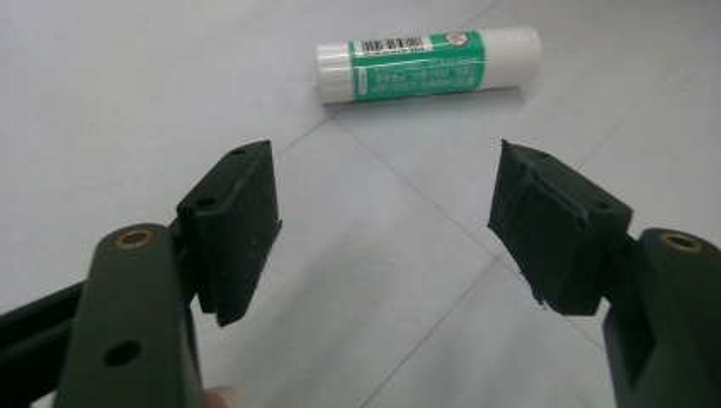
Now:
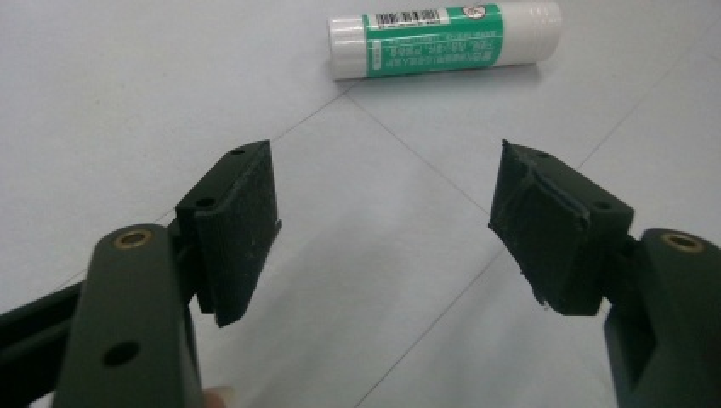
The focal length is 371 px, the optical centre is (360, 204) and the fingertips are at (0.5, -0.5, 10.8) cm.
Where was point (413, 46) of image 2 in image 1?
[398, 72]
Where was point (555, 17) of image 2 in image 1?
[534, 44]
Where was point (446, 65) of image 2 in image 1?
[431, 89]
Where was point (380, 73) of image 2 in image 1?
[367, 97]
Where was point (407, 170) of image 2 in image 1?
[393, 193]
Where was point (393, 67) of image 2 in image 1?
[379, 92]
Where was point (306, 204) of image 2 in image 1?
[295, 228]
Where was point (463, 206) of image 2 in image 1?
[448, 229]
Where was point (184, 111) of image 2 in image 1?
[175, 135]
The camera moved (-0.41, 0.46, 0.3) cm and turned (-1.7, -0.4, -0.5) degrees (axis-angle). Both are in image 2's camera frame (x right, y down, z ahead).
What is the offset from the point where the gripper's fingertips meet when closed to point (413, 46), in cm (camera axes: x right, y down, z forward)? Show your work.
Match in image 1: (398, 72)
Lens distortion: small
Without the rotation = (398, 72) rotated by (1.7, 0.4, 0.5) degrees = (402, 60)
Disparity in y = 60 - 46 = 14 px
Pixels from centre = 60 - 204 = -144 px
Depth = (focal length · move down - pixels from centre · move ahead) / disparity = (371 · 0.46 - (-144) · 0.3) / 14 = (170.66 - (-43.2)) / 14 = 213.86 / 14 = 15.3 cm
Right of the camera = (x - centre x) · depth / focal length = (413 - 360) · 15.3 / 371 = 2.2 cm
Down from the camera = (y - centre y) · depth / focal length = (46 - 204) · 15.3 / 371 = -6.5 cm
From the fingertips = (right, down, depth) - fingertips = (2.2, -6.5, 15.3) - (0.5, -0.5, 10.8) = (1.7, -6.0, 4.5) cm
Is that point where the fingertips would close? no
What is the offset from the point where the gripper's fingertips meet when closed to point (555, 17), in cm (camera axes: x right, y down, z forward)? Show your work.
Match in image 1: (534, 44)
Lens distortion: small
Without the rotation = (534, 44) rotated by (1.7, 0.4, 0.5) degrees = (541, 32)
Disparity in y = 32 - 17 = 15 px
Pixels from centre = 32 - 204 = -172 px
Depth = (focal length · move down - pixels from centre · move ahead) / disparity = (371 · 0.46 - (-172) · 0.3) / 15 = (170.66 - (-51.6)) / 15 = 222.26 / 15 = 14.8 cm
Right of the camera = (x - centre x) · depth / focal length = (555 - 360) · 14.8 / 371 = 7.8 cm
Down from the camera = (y - centre y) · depth / focal length = (17 - 204) · 14.8 / 371 = -7.5 cm
From the fingertips = (right, down, depth) - fingertips = (7.8, -7.5, 14.8) - (0.5, -0.5, 10.8) = (7.3, -7.0, 4.0) cm
Is that point where the fingertips would close? no
